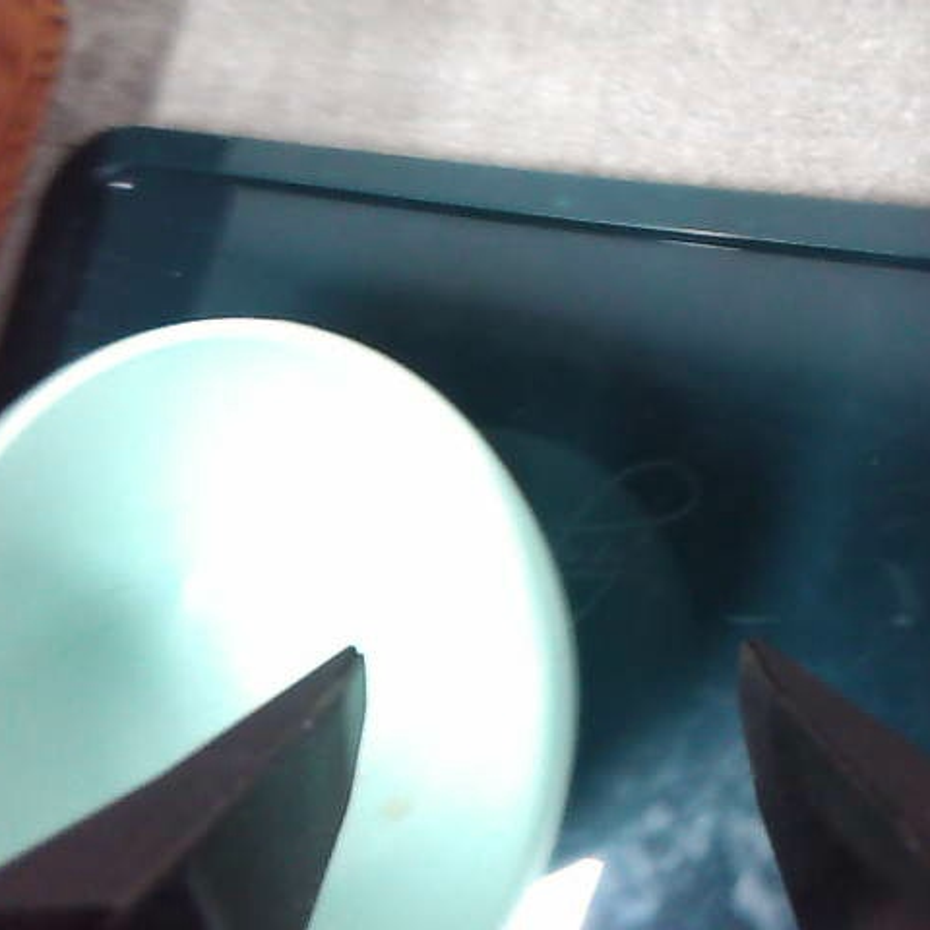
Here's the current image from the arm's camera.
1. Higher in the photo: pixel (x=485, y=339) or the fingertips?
pixel (x=485, y=339)
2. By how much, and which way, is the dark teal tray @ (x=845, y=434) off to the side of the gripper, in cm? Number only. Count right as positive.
5.5
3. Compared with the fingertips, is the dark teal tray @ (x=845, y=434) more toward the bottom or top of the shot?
top
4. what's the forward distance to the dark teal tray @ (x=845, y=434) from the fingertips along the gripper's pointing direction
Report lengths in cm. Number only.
5.2
